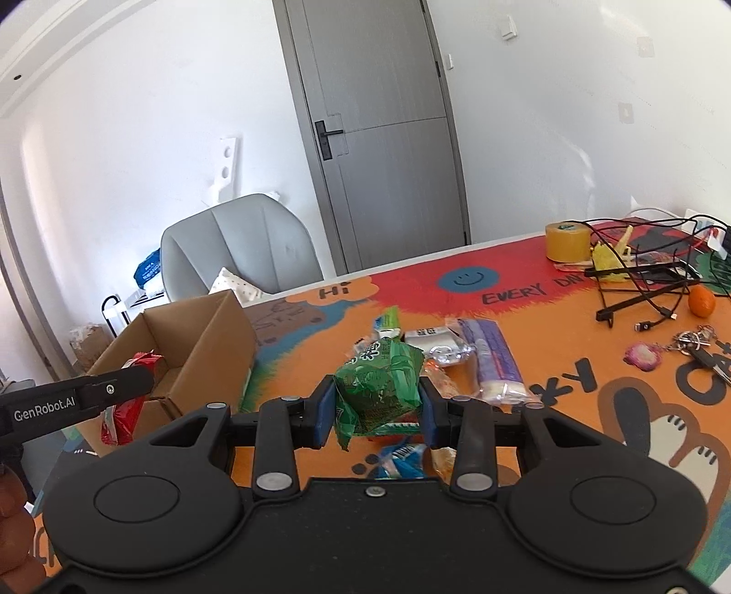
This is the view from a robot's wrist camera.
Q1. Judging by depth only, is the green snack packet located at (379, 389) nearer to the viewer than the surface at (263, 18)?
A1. Yes

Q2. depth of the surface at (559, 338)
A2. Roughly 339 millimeters

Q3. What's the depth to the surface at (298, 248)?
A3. Roughly 1007 millimeters

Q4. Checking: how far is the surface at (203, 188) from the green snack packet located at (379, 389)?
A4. Roughly 2056 millimeters

